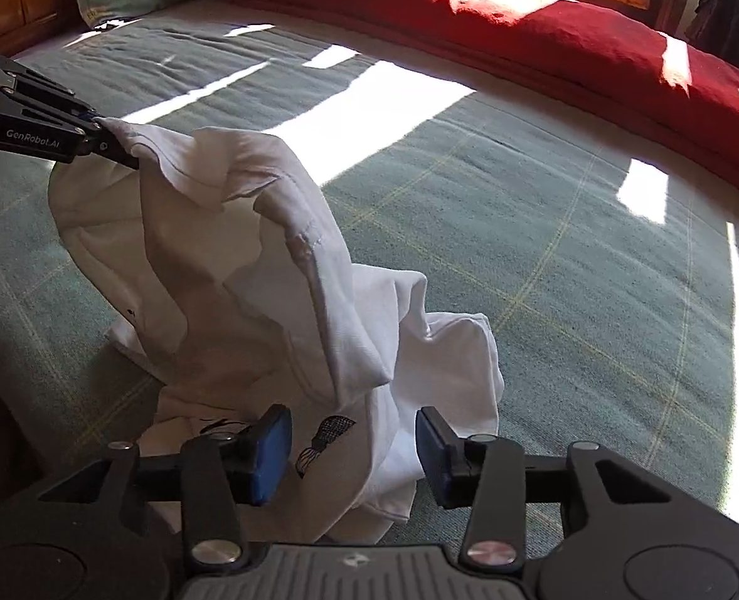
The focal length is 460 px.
Is a bed in the frame? Yes or no?

yes

Can you tell how far the spot at (579, 4) is from the camera?

about 85.8 cm

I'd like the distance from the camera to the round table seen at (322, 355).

This photo doesn't show any round table.

